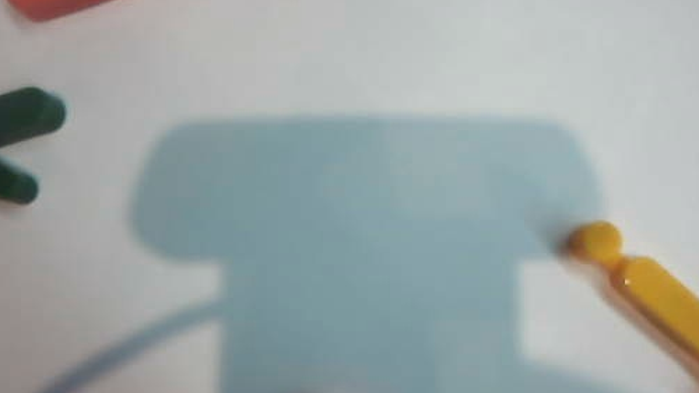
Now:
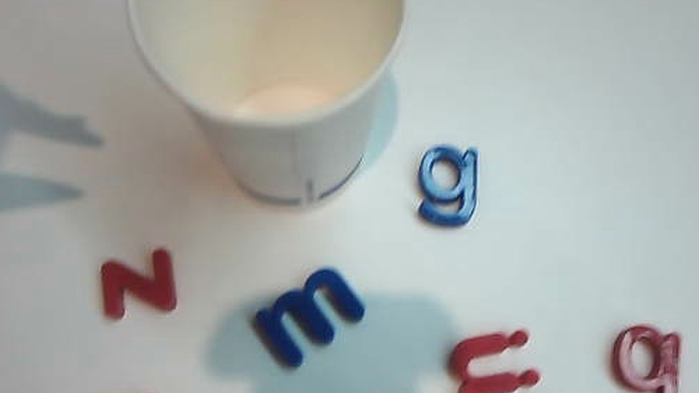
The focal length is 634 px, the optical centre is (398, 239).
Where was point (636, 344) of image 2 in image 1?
out of view
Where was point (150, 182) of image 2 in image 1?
out of view
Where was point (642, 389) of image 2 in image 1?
out of view
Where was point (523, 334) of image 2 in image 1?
out of view
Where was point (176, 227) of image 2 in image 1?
out of view
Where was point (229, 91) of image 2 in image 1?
out of view
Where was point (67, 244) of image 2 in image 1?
out of view
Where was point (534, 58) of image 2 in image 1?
out of view
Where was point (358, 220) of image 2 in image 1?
out of view
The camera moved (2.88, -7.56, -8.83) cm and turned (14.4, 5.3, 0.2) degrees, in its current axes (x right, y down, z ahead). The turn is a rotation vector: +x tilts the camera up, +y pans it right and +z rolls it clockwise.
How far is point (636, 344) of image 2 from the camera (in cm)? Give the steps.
Match in image 1: out of view, so can't triangulate
Depth by eye ~ 23.2 cm
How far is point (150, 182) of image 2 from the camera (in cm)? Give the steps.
Match in image 1: out of view, so can't triangulate
Depth by eye ~ 23.7 cm
